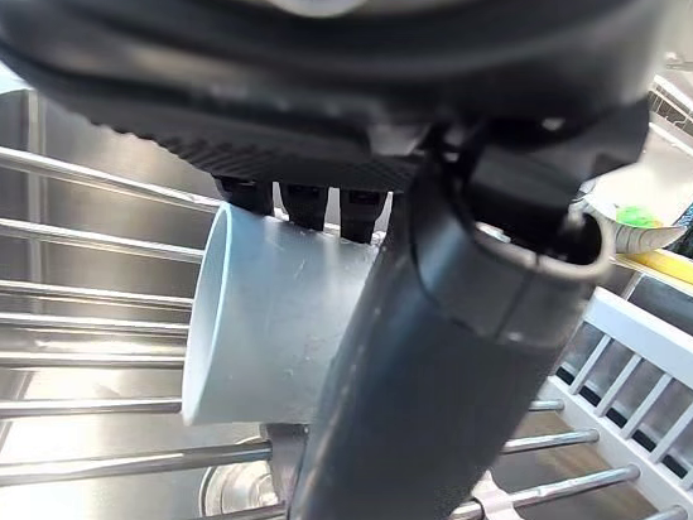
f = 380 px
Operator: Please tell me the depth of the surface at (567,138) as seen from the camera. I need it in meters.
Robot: 0.063 m
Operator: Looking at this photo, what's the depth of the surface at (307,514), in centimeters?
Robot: 8.4 cm
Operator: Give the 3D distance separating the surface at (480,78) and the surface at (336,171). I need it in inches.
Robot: 1.3 in
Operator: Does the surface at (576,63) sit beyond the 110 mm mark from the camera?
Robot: no
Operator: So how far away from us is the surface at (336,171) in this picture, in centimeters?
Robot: 8.0 cm
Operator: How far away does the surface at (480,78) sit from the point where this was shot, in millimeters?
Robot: 54 mm
